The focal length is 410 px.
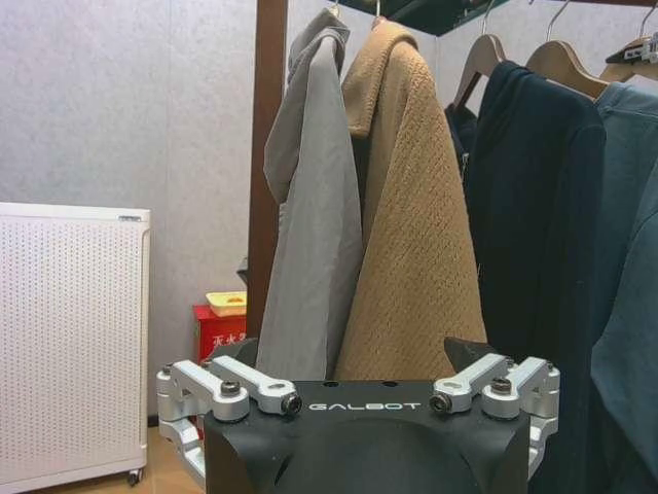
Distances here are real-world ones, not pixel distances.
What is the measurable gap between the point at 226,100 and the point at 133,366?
124.1cm

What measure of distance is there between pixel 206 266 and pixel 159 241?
24.0cm

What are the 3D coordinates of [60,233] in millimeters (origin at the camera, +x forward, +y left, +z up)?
(1345, 905, 66)

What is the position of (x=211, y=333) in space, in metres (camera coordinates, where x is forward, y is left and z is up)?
(1.770, 0.521, -0.355)

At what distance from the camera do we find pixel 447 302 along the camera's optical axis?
1.023 feet

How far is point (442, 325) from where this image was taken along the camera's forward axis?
309 mm

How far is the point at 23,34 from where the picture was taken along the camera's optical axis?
1.547m

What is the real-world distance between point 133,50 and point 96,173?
21.54 inches

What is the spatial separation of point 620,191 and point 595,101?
109 mm

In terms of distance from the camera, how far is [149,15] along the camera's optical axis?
1.727m

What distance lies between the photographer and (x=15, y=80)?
5.088 feet

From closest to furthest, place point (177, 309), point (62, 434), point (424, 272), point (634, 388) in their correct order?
point (424, 272), point (634, 388), point (62, 434), point (177, 309)

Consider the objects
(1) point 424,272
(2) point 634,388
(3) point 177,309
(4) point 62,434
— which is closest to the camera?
(1) point 424,272

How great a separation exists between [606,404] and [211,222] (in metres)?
1.772

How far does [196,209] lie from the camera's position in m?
1.907

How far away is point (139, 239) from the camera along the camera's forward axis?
145.8 cm

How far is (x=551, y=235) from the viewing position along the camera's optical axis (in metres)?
0.403

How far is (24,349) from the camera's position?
1.347 meters

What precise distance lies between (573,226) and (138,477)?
1770 mm

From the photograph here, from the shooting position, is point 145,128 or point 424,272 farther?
point 145,128

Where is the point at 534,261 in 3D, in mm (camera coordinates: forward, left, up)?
(435, -220, -10)

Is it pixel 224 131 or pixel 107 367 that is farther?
pixel 224 131
